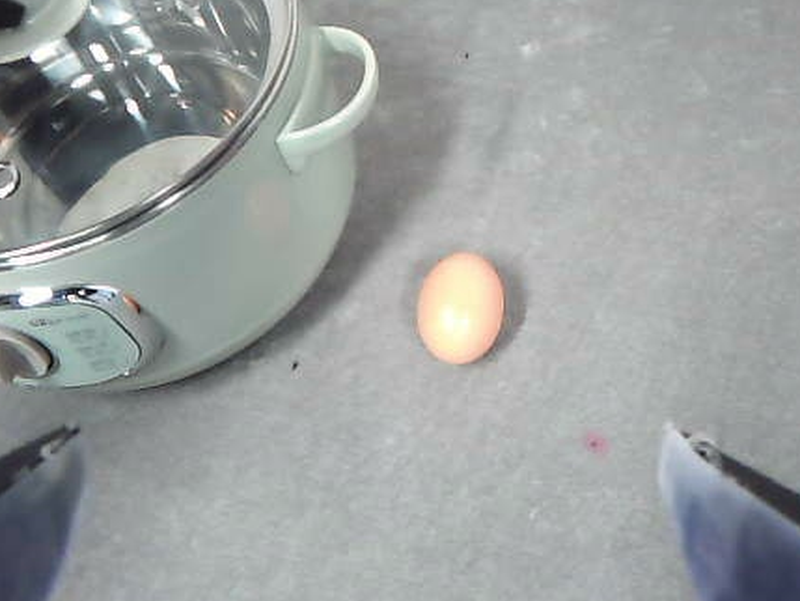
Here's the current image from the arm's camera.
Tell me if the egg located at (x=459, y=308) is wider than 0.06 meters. nope
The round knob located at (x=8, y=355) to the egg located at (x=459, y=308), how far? It's about 20.6 centimeters.
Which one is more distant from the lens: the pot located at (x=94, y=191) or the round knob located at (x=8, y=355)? I think the pot.
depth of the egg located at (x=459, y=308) I'd say 40.5 centimeters.
